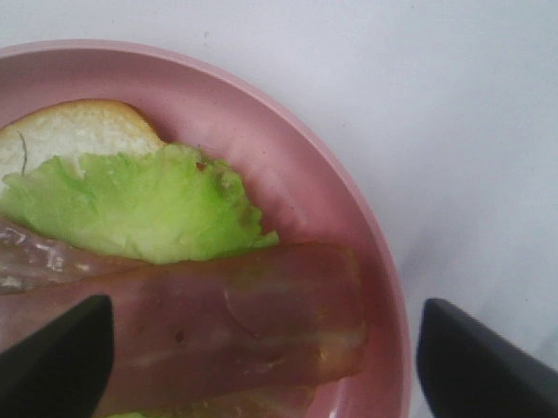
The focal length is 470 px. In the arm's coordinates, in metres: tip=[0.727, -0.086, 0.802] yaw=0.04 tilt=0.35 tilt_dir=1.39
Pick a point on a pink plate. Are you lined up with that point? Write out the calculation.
Pink plate: at (195, 104)
Going straight down, the gripper lands at: (259, 305)
Error right in the image ≈ -0.021 m
Error up in the image ≈ 0.068 m
Image right, in the arm's axes = (cos(yaw), sin(yaw)) = (cos(0.04), sin(0.04)) = (0.999, 0.040)
Image up, in the arm's axes = (-sin(yaw), cos(yaw)) = (-0.040, 0.999)
Move = error right × image right + error up × image up = -0.021 × (0.999, 0.040) + 0.068 × (-0.040, 0.999) = (-0.024, 0.067) m
Target = tip + move = (0.727, -0.086) + (-0.024, 0.067) = (0.703, -0.019) m
Distance to move = √((-0.024)² + 0.067²) = 0.071 m
Lined up (within 0.02 m)? 0.071 ≥ 0.02, so no
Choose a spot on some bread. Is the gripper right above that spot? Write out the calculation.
Bread: at (70, 129)
Going straight down, the gripper lands at: (259, 305)
Error right in the image ≈ -0.062 m
Error up in the image ≈ 0.057 m
Image right, in the arm's axes = (cos(yaw), sin(yaw)) = (cos(0.04), sin(0.04)) = (0.999, 0.040)
Image up, in the arm's axes = (-sin(yaw), cos(yaw)) = (-0.040, 0.999)
Move = error right × image right + error up × image up = -0.062 × (0.999, 0.040) + 0.057 × (-0.040, 0.999) = (-0.064, 0.054) m
Target = tip + move = (0.727, -0.086) + (-0.064, 0.054) = (0.663, -0.032) m
Distance to move = √((-0.064)² + 0.054²) = 0.084 m
Lined up (within 0.02 m)? 0.084 ≥ 0.02, so no
